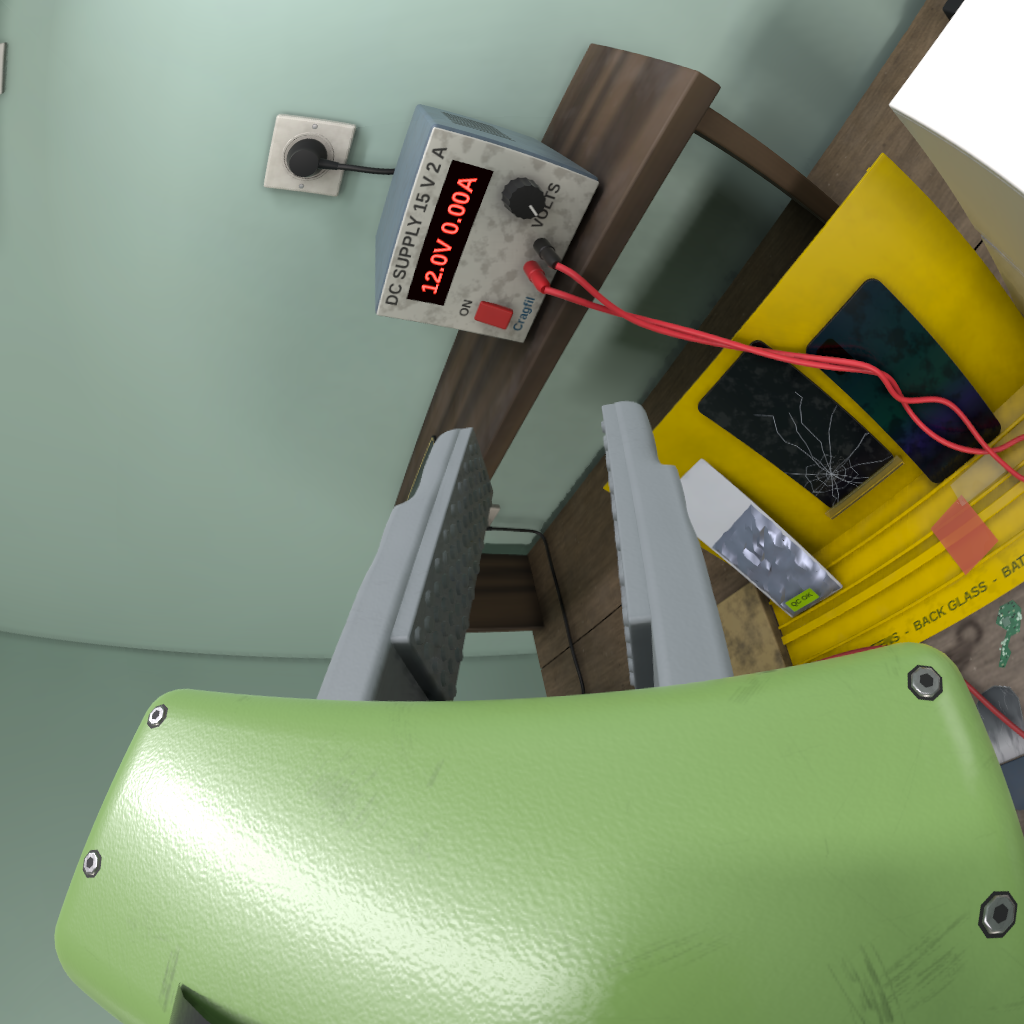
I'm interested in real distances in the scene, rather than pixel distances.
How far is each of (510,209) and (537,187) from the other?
1.9 cm

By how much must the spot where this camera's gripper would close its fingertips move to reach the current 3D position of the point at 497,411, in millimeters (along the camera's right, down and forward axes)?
(-21, -51, 229)

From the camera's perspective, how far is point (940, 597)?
27.3 cm

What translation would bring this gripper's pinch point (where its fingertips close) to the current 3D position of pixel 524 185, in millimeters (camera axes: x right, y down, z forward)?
(-3, -147, 82)

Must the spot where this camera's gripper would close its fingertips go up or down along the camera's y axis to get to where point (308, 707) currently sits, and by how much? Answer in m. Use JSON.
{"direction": "down", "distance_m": 0.048}

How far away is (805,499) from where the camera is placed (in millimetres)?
353

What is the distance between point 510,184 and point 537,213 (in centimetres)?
2.3

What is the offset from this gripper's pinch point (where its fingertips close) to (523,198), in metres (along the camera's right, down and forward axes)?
(-0.004, -0.142, 0.088)

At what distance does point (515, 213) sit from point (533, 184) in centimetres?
2.0

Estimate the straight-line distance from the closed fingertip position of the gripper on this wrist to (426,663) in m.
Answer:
0.083

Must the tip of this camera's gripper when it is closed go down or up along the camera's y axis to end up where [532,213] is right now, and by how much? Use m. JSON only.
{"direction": "up", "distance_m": 0.138}

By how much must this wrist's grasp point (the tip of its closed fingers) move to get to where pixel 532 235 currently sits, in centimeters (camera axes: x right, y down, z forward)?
(0.2, -13.8, 12.2)

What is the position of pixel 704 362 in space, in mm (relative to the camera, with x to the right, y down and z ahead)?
(220, -171, 530)

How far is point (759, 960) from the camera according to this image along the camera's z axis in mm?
23

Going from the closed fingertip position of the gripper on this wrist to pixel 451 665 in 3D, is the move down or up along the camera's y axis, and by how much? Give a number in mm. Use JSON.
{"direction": "down", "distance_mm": 53}

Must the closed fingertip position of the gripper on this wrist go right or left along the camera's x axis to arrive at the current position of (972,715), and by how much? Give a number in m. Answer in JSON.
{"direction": "right", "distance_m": 0.035}

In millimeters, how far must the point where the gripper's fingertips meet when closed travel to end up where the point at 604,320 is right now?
454

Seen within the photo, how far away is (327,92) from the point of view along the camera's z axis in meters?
0.284

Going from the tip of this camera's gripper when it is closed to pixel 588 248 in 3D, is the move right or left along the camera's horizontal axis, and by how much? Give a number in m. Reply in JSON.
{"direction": "right", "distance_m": 0.035}

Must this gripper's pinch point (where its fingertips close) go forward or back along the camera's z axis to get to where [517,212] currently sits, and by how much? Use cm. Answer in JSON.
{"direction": "forward", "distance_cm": 9.4}
